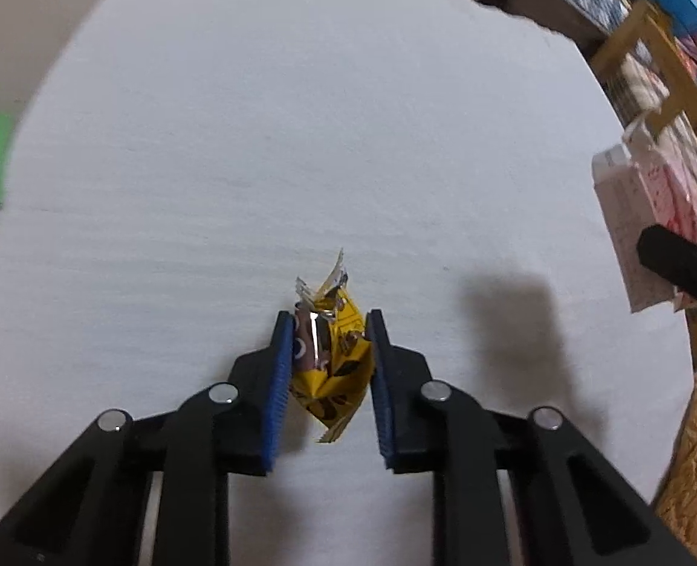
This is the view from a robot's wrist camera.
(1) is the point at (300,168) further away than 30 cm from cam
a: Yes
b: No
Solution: b
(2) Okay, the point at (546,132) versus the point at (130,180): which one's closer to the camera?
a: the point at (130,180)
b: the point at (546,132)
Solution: a
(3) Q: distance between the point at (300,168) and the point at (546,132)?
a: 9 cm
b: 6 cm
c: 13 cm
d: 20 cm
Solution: d
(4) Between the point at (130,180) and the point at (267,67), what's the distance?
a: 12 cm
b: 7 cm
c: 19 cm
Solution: a
